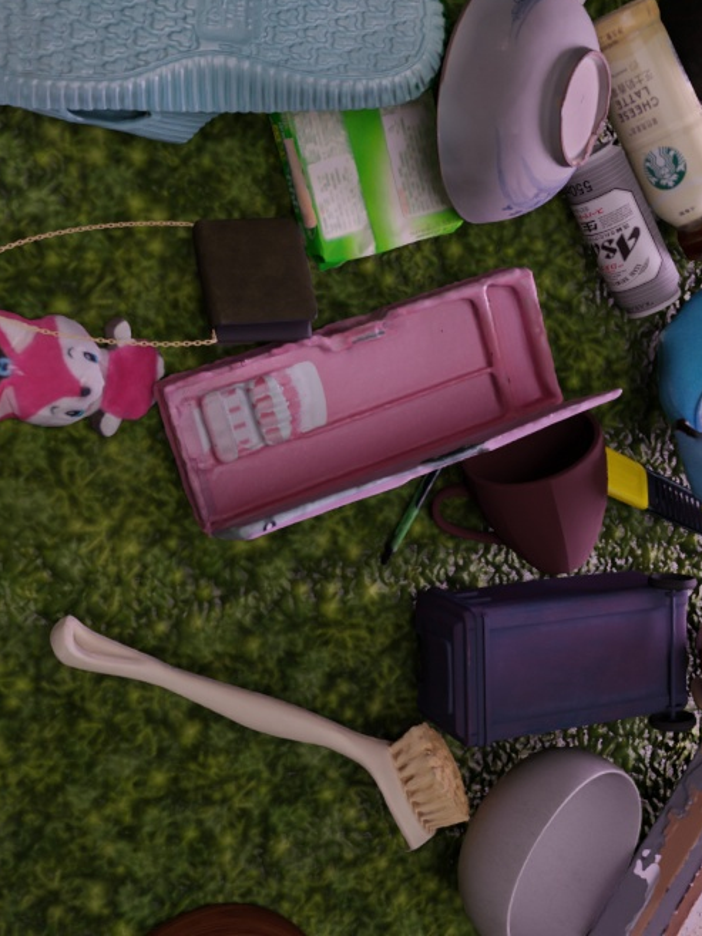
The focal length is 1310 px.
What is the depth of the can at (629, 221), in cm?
82.6
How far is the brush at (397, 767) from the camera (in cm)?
75.0
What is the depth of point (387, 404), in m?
0.667
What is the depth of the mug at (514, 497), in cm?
80.3
